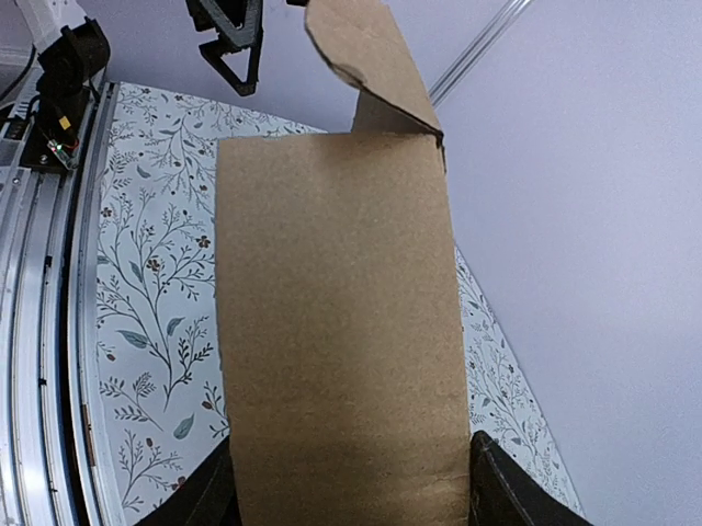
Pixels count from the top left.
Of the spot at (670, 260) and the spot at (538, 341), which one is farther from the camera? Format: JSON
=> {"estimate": "spot at (538, 341)"}
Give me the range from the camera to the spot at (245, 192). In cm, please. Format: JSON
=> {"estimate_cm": 8.8}
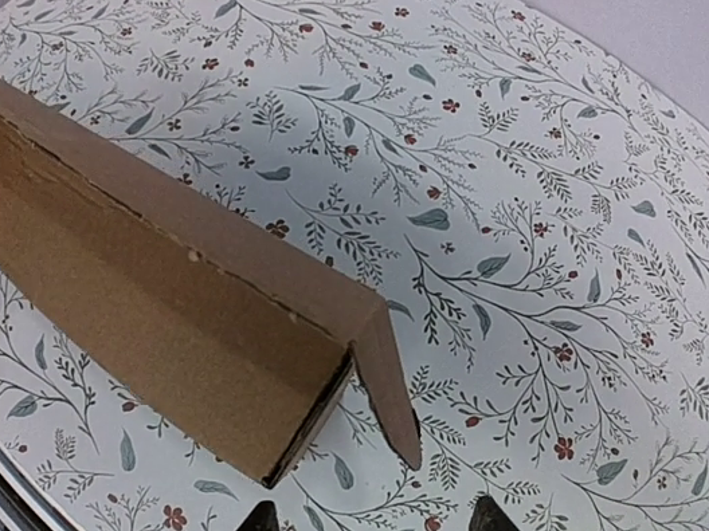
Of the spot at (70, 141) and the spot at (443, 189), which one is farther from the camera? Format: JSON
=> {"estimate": "spot at (443, 189)"}
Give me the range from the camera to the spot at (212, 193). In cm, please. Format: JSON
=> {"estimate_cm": 35.6}
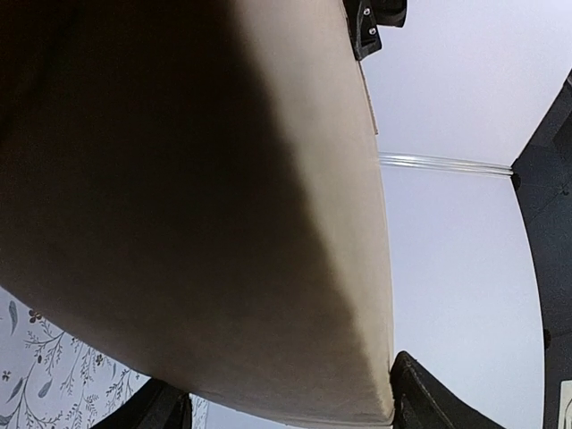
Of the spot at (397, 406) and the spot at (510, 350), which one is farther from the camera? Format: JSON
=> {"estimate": "spot at (510, 350)"}
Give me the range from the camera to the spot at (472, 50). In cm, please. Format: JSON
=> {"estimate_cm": 57.0}
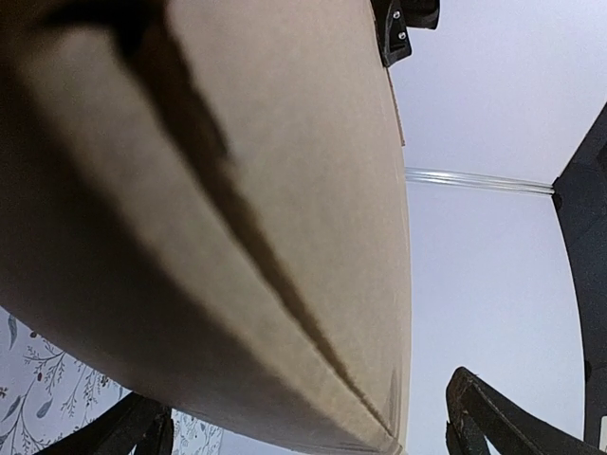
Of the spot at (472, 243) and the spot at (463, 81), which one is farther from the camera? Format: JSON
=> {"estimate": "spot at (472, 243)"}
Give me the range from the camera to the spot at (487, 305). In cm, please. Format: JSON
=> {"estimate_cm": 74.6}
